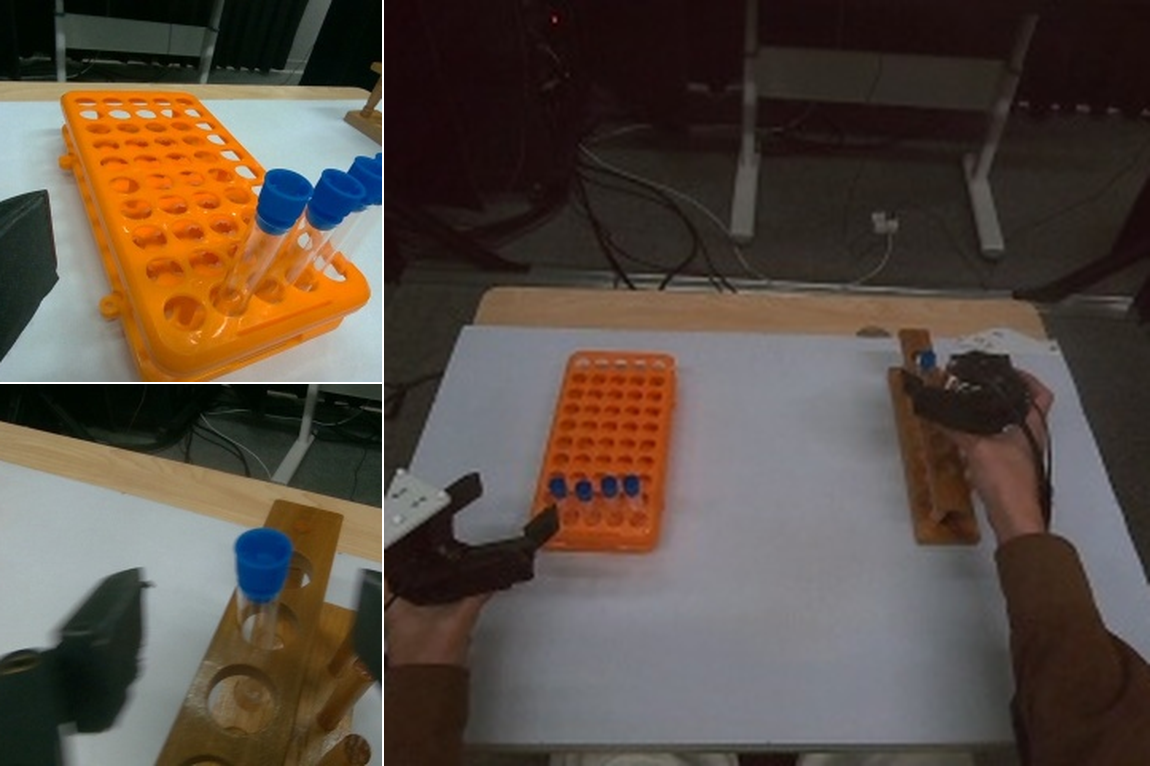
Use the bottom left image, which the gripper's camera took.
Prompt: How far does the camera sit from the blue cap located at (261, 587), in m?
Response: Maybe 0.098 metres.

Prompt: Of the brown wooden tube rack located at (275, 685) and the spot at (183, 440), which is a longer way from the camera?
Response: The spot at (183, 440) is deeper.

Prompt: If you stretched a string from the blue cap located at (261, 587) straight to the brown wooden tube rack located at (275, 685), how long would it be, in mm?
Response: That's roughly 36 millimetres.

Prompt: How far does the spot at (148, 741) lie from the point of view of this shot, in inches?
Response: It's about 7.2 inches away.

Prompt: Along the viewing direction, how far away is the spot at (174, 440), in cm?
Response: Estimated at 163.2 centimetres.

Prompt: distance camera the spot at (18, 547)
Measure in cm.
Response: It's about 28.9 centimetres away.

